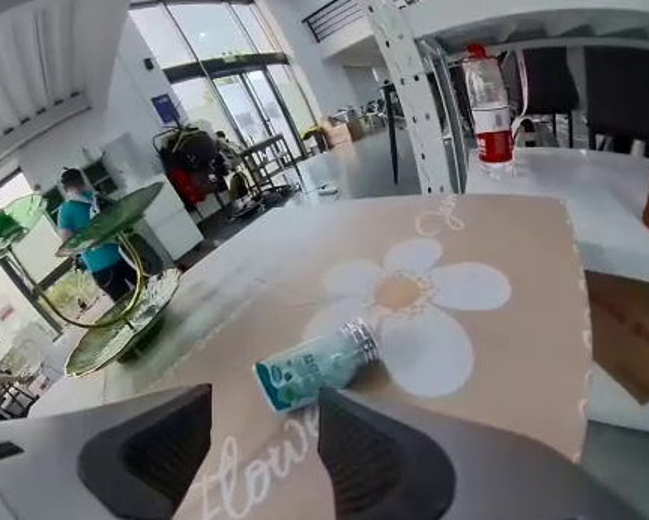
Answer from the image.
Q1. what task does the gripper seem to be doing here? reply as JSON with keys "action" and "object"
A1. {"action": "reaching to pick up", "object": "small teal container with a silver lid lying on the table"}

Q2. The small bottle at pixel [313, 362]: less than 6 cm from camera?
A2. No.

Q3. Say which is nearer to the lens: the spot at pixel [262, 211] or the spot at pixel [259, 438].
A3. The spot at pixel [259, 438].

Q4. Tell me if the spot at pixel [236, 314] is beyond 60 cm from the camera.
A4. No.

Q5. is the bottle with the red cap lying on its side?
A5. No, the red-capped bottle is standing upright.

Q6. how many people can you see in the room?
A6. Just one

